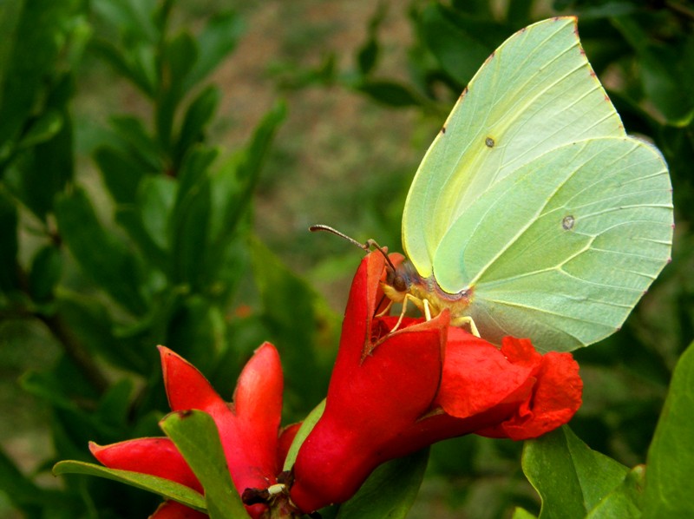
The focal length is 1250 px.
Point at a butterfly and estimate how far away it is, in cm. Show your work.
Pixel: (534, 201)
Opposite edges: (519, 334), (558, 19)
Apparent size = √((558 − 519)² + (334 − 19)²) = 317 px
Actual size ≈ 3.6 cm
Distance = focal length × actual size / apparent size = 1250 × 3.6 / 317 = 14.2 cm
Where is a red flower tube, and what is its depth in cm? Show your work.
Pixel: (421, 393)
Opposite edges: (304, 443), (572, 357)
Apparent size = √((572 − 304)² + (443 − 357)²) = 281 px
Actual size ≈ 2.6 cm
Distance = focal length × actual size / apparent size = 1250 × 2.6 / 281 = 11.6 cm
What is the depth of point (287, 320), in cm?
15.9
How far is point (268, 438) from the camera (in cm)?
11.9
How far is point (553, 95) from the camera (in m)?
0.142
